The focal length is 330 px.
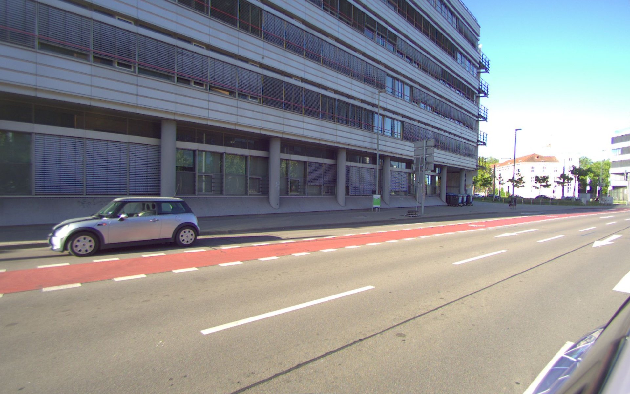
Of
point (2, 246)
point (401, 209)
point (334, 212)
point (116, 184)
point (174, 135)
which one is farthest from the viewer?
point (401, 209)

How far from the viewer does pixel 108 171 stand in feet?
43.2

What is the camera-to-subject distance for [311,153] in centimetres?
2149

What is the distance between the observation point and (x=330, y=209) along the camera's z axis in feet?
70.4

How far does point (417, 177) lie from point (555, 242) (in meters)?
12.1

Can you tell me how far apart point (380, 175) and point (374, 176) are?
0.94 meters

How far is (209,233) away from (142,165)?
4.64 meters

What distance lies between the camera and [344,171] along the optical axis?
22625 millimetres

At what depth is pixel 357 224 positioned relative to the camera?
1645 cm

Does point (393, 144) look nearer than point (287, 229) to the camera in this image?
No

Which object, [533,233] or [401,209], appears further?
[401,209]

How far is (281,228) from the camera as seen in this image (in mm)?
14335

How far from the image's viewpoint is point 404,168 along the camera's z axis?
29.9 metres

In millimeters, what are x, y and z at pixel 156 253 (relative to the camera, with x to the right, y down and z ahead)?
(-3878, 1458, 8155)

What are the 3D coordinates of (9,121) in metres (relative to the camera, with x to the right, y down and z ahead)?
(-10.26, -2.33, 11.08)

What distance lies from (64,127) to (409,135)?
2416 cm

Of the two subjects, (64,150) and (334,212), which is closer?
(64,150)

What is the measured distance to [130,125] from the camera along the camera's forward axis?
45.3 ft

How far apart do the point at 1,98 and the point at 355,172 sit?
19478 mm

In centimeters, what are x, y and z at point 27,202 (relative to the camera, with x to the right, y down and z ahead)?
(-987, 30, 1133)

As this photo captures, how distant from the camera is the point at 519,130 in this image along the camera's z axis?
36153mm

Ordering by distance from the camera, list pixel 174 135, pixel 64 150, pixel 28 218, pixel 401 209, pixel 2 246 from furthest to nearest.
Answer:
1. pixel 401 209
2. pixel 174 135
3. pixel 64 150
4. pixel 28 218
5. pixel 2 246

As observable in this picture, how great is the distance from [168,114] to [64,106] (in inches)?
142
